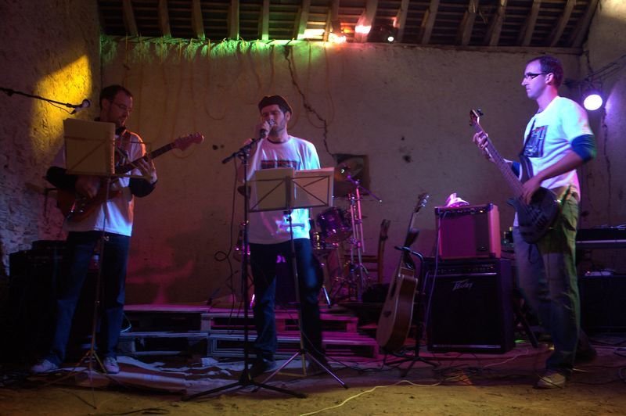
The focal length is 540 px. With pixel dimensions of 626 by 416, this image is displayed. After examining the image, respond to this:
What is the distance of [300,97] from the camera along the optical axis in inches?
309

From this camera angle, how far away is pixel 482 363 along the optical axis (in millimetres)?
4688

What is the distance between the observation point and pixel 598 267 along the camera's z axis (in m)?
7.29

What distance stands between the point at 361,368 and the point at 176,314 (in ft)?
6.32

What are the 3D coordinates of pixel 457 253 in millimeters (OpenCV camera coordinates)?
(1382, 438, 5129)

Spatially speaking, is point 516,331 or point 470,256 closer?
point 470,256

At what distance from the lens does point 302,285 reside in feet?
13.8

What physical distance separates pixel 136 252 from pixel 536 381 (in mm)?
5421

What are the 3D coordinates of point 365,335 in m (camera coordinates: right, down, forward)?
(0.53, 1.29, 5.42)

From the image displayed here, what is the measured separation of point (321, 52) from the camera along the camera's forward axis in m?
7.91

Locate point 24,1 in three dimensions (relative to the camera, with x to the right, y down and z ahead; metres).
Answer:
(-2.89, -2.08, 5.38)

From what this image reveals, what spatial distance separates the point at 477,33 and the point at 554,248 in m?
5.40

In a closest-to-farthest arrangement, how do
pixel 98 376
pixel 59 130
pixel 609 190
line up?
pixel 98 376, pixel 59 130, pixel 609 190

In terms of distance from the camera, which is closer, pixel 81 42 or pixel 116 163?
pixel 116 163

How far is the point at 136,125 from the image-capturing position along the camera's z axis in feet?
25.0

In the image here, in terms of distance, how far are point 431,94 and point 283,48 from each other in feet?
7.52

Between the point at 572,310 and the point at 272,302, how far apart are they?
2.13 meters

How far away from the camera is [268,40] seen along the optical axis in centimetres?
786

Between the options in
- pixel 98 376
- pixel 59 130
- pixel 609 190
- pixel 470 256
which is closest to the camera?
pixel 98 376

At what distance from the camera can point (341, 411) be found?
3.07 m

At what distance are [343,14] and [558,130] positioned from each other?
473cm

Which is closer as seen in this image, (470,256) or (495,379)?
(495,379)

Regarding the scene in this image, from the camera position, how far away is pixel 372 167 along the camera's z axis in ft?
25.6
